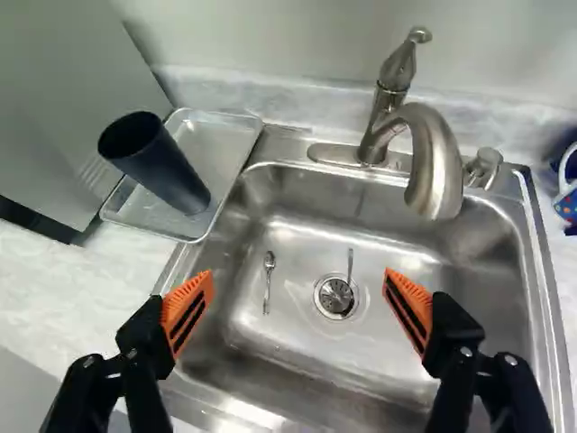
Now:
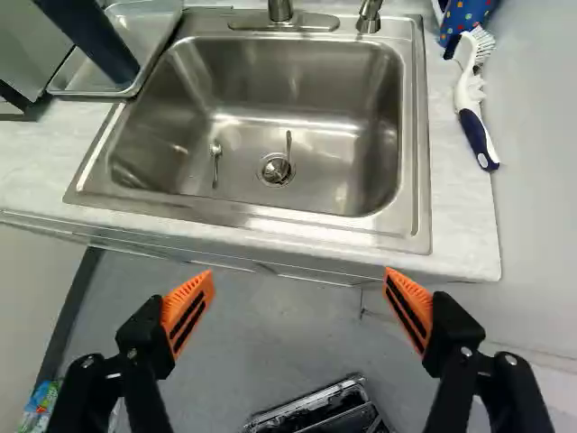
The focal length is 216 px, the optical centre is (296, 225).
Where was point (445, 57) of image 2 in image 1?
[567, 233]
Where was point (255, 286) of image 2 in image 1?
hidden
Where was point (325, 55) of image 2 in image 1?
hidden
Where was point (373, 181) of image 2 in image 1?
hidden
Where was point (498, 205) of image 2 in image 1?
out of view
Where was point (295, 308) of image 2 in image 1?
hidden
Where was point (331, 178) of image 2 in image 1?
hidden
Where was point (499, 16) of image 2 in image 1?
out of view
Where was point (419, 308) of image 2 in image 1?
on the gripper
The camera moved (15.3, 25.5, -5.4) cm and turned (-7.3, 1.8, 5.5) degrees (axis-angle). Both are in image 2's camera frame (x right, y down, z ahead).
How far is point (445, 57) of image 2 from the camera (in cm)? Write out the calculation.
In image 1: (567, 233)
Lens distortion: too large to triangulate
Estimated depth ≈ 41.1 cm
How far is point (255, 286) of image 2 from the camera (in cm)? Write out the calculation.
In image 1: hidden, so can't triangulate
Estimated depth ≈ 108.8 cm
